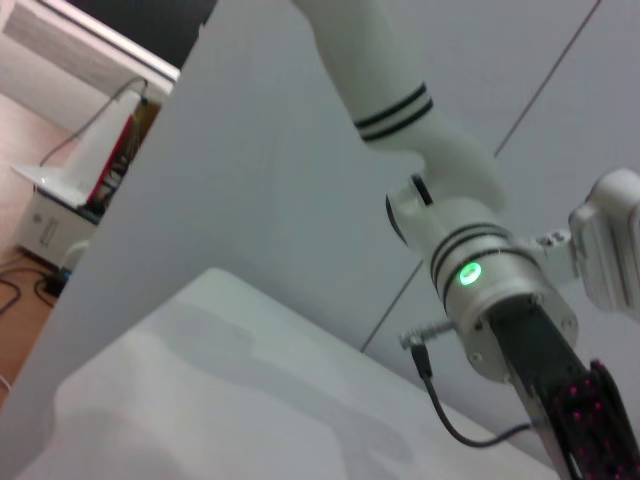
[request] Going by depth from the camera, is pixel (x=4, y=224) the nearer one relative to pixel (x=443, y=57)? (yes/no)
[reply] No
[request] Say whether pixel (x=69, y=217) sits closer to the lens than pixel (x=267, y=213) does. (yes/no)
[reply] No
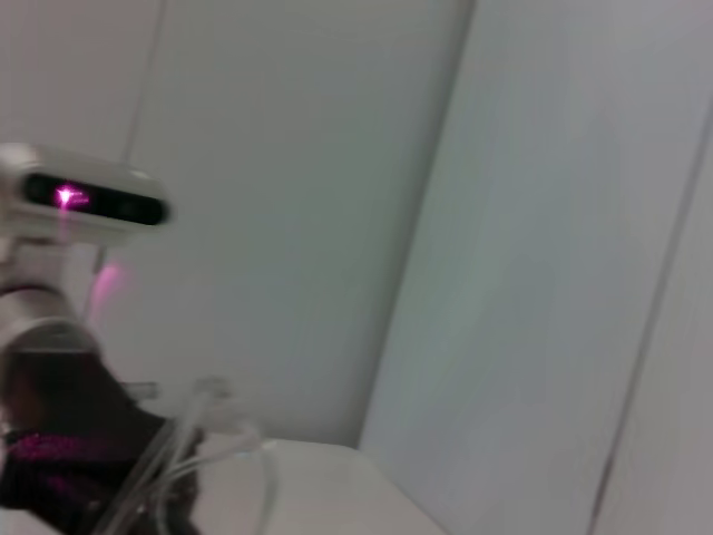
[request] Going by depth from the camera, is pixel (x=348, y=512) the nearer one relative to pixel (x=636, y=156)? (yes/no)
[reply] No
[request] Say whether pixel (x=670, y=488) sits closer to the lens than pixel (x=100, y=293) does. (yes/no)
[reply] Yes
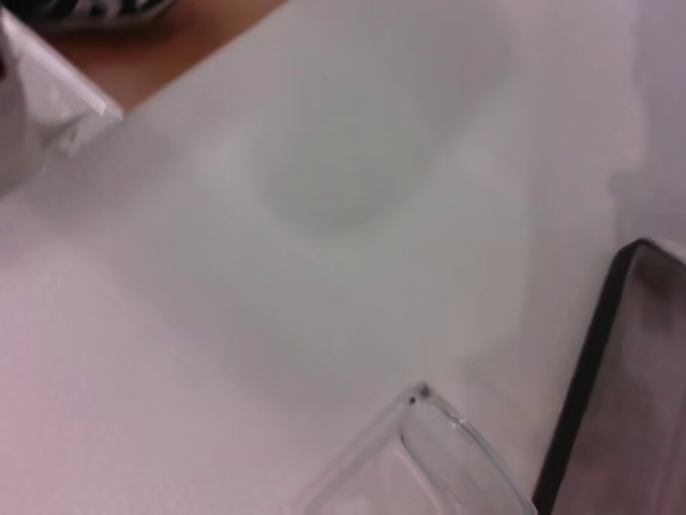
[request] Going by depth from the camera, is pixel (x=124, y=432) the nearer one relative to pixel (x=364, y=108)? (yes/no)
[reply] Yes
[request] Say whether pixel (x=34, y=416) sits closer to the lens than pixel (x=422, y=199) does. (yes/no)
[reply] Yes
